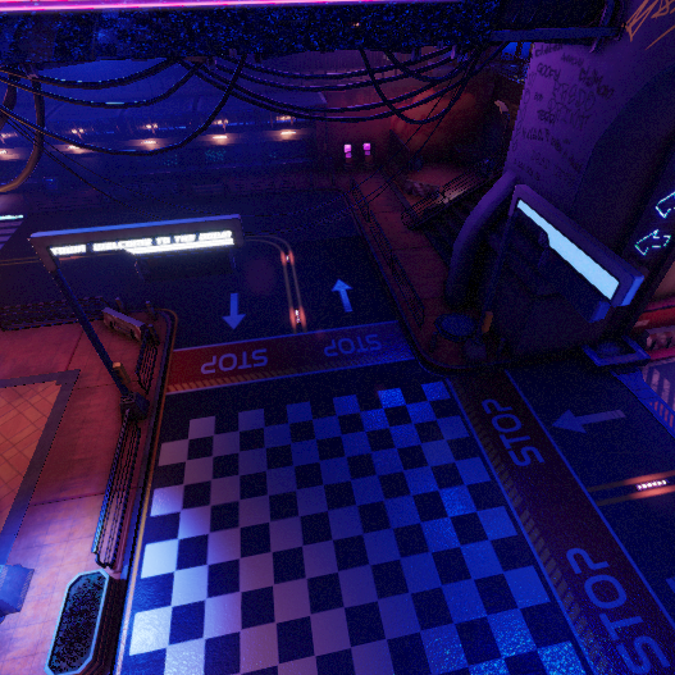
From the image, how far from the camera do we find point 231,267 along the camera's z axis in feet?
40.2

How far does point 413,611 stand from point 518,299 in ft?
38.7

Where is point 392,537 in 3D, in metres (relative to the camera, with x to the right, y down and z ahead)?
(1.65, 6.02, 11.96)

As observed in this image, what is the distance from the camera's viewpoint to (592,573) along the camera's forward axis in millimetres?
11042

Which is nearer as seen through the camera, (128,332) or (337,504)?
(337,504)

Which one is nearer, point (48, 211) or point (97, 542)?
point (97, 542)

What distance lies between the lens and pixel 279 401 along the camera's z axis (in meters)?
16.1

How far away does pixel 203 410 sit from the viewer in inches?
624

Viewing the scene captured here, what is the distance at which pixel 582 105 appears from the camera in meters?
12.6

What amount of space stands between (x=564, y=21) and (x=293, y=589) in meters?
17.0

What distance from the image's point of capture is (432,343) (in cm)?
1735

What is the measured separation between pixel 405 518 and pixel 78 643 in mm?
8893

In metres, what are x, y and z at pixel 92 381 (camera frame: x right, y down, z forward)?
(-10.00, 1.83, 16.90)

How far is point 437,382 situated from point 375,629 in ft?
30.0

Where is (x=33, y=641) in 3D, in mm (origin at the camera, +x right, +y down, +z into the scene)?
(-7660, 7682, 10102)

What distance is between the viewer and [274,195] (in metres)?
31.1

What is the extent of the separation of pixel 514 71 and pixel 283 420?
3280cm

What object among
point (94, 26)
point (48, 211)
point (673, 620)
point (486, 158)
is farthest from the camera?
point (486, 158)

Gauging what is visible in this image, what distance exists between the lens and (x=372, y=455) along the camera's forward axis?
46.3 feet

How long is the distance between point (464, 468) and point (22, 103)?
3516 cm

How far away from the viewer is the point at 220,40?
9.63m

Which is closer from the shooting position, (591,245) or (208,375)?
(591,245)

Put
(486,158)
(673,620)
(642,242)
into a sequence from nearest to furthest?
(673,620)
(642,242)
(486,158)
